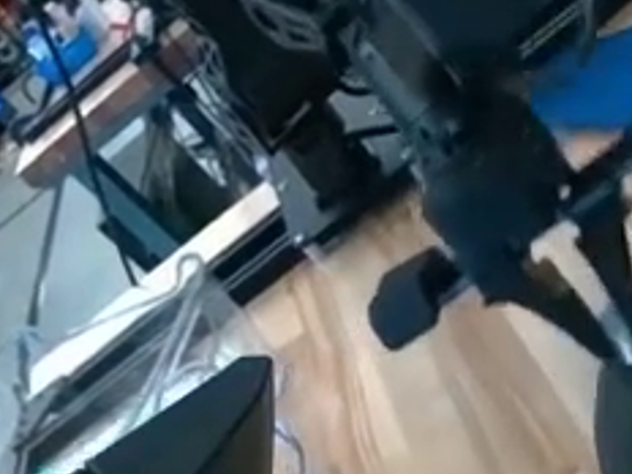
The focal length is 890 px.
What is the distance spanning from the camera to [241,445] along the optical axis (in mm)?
86

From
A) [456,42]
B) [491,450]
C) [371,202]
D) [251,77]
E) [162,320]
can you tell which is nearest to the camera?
[456,42]

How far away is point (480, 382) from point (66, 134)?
1337 mm

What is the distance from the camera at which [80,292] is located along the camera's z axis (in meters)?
3.578

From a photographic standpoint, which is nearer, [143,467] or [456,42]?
[143,467]

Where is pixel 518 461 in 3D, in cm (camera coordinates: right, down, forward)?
(10.4, 11.4, 44.1)

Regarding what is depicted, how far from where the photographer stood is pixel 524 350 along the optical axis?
1.622ft

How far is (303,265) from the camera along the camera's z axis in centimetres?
73.1

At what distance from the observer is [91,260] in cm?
375.7

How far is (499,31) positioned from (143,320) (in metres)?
0.562

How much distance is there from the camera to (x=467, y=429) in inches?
18.95

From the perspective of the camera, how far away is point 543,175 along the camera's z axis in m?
0.370

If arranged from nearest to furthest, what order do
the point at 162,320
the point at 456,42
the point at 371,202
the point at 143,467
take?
1. the point at 143,467
2. the point at 456,42
3. the point at 371,202
4. the point at 162,320

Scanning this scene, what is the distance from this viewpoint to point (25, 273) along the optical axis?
13.674ft

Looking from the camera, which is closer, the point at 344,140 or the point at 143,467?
the point at 143,467

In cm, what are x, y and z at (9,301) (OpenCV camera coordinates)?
(-137.9, 29.2, 406.0)

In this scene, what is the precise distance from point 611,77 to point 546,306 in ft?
0.881

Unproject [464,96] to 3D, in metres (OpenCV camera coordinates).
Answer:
(0.063, -0.059, 0.373)

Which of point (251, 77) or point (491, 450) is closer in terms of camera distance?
point (491, 450)

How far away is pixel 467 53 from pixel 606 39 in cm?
35.6

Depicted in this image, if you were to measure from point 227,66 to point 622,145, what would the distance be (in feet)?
1.094

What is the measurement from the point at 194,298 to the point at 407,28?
10.91 inches

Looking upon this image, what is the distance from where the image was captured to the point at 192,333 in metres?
0.578
